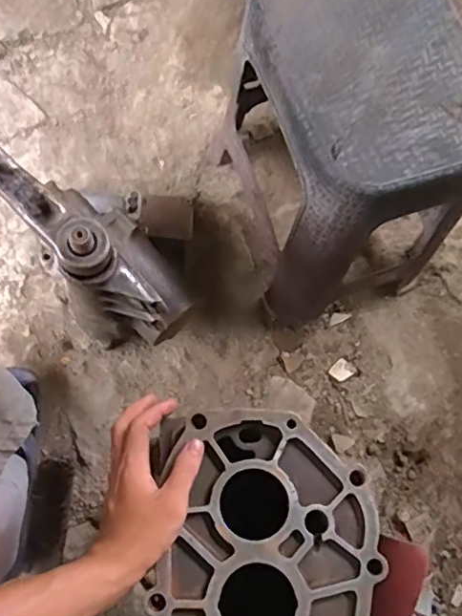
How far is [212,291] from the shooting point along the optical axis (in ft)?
2.627

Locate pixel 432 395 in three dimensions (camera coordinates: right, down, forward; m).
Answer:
(0.268, 0.119, 0.759)

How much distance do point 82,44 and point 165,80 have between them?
0.465 ft

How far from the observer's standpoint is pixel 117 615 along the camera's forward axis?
61.1cm

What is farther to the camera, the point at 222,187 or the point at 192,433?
the point at 222,187

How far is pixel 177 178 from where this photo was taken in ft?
2.788

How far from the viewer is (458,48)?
1.907 ft

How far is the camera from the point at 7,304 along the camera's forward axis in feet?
2.485

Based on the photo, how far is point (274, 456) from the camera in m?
0.476

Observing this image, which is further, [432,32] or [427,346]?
[427,346]

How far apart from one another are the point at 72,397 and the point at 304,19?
1.616 ft

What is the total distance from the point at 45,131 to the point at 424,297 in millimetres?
597

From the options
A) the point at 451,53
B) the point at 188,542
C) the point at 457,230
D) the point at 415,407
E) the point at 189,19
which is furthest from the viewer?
the point at 189,19

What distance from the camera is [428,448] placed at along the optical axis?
0.732m

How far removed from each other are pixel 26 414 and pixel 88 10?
68.4 centimetres

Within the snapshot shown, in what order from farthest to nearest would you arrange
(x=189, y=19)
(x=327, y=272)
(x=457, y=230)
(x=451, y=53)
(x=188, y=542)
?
(x=189, y=19) → (x=457, y=230) → (x=327, y=272) → (x=451, y=53) → (x=188, y=542)

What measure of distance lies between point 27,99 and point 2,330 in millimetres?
363

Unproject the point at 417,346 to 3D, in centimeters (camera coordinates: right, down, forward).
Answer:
(25.5, 5.5, 78.6)

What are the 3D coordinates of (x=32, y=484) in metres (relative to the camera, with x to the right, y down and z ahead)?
(-0.234, 0.209, 0.644)

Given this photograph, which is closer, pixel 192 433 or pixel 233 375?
pixel 192 433

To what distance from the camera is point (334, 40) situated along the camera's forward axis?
1.913 ft

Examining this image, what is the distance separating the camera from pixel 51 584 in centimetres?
37.3

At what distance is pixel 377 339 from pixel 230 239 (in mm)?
248
